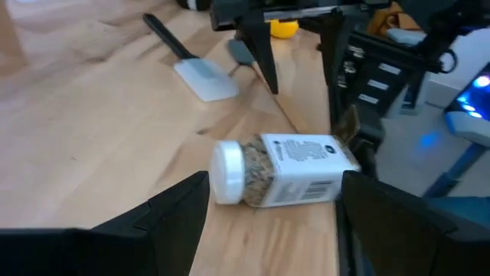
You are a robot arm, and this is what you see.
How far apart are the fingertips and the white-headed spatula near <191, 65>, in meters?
0.241
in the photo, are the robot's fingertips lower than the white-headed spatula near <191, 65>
yes
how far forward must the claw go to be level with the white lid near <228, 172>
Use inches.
1.8
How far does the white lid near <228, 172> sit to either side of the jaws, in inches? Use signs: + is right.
-0.9
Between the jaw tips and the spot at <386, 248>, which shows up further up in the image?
the jaw tips
